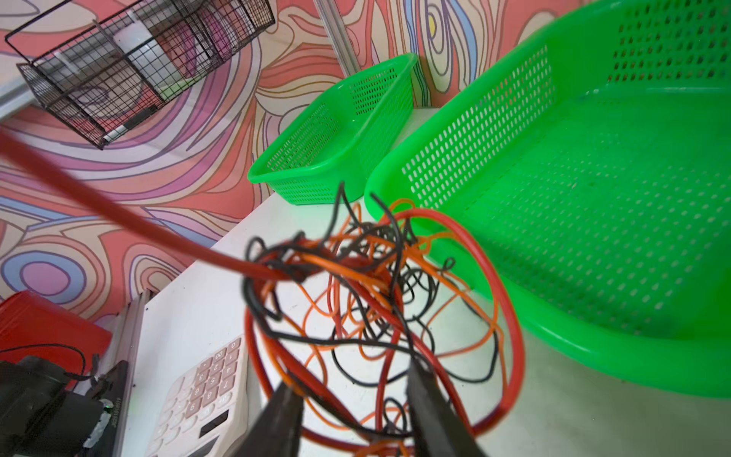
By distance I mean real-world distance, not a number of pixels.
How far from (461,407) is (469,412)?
99 mm

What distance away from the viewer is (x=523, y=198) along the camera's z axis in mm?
282

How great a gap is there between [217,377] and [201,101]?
52.9 centimetres

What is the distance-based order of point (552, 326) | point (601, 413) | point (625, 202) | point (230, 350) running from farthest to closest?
1. point (230, 350)
2. point (625, 202)
3. point (601, 413)
4. point (552, 326)

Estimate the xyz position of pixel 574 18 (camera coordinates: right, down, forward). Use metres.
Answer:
(0.271, -0.239, 0.312)

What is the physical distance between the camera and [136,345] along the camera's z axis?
459 millimetres

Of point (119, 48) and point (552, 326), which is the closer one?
point (552, 326)

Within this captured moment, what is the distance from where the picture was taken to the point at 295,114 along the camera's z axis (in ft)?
2.214

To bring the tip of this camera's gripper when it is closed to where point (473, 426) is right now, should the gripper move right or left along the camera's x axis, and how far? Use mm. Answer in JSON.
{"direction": "right", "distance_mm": 63}

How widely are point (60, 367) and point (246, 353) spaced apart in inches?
9.63

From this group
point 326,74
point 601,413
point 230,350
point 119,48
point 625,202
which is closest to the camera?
point 601,413

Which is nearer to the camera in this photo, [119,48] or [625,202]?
[625,202]

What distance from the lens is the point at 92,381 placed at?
15.57 inches

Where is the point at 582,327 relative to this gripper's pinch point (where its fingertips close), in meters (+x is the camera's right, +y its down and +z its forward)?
(0.098, -0.011, 0.015)

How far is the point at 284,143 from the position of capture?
56.4cm

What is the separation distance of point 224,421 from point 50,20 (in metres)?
0.639

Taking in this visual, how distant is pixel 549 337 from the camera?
114mm

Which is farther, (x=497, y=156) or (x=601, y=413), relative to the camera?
(x=497, y=156)

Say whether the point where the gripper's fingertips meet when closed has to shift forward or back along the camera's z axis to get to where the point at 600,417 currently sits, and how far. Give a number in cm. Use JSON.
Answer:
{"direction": "forward", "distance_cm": 6.1}

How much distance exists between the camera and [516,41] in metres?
0.396

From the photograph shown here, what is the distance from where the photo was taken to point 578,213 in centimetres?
24.3

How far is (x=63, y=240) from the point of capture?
0.508 meters

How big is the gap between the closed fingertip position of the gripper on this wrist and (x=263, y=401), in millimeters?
232

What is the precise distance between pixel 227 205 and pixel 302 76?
0.362 m

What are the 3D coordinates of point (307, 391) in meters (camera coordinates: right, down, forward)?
(-0.016, 0.052, 0.088)

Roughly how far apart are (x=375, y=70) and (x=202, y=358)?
0.622m

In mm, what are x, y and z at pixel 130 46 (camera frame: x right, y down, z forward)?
(-327, -248, 374)
